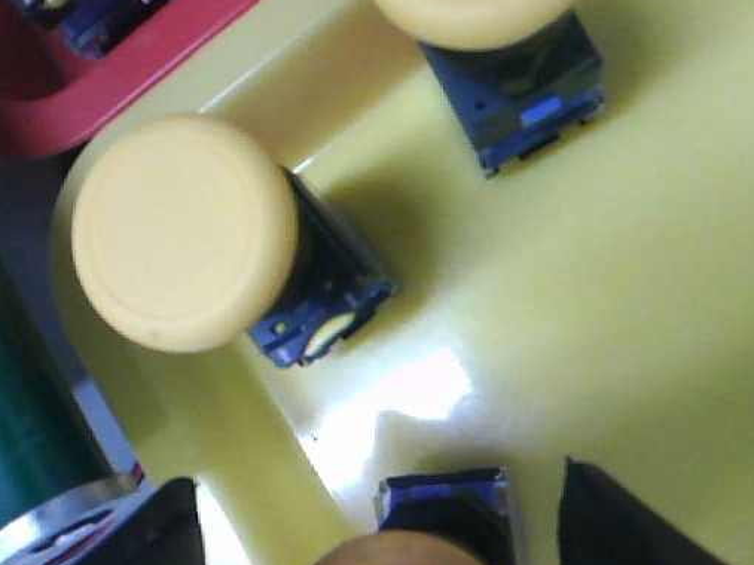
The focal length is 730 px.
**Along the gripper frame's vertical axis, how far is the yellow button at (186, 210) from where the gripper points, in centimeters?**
up: 4.8

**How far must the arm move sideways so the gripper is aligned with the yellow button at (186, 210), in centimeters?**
left: 3.2

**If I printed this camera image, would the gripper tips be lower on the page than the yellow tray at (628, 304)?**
yes

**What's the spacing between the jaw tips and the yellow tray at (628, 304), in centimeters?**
8.7

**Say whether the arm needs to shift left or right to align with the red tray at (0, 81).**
left

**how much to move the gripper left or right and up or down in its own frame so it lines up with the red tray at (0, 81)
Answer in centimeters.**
left: 9.6 and up: 6.5

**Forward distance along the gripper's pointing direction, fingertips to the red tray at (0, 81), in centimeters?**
9.8

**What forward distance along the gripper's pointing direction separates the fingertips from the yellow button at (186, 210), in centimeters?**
1.7

